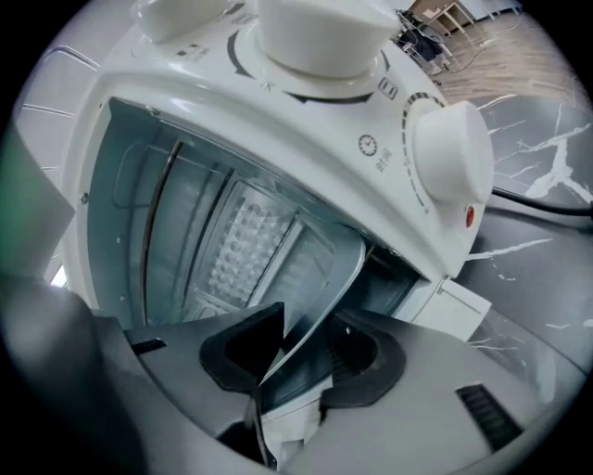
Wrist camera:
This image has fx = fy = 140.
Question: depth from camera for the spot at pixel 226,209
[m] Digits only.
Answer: 0.259

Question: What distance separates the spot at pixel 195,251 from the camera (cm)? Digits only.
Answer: 22.5

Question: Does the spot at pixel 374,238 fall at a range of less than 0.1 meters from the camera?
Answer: Yes

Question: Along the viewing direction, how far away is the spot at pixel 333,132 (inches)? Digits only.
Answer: 1.2

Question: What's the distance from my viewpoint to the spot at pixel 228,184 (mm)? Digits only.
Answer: 214

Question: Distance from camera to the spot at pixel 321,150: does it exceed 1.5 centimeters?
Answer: Yes

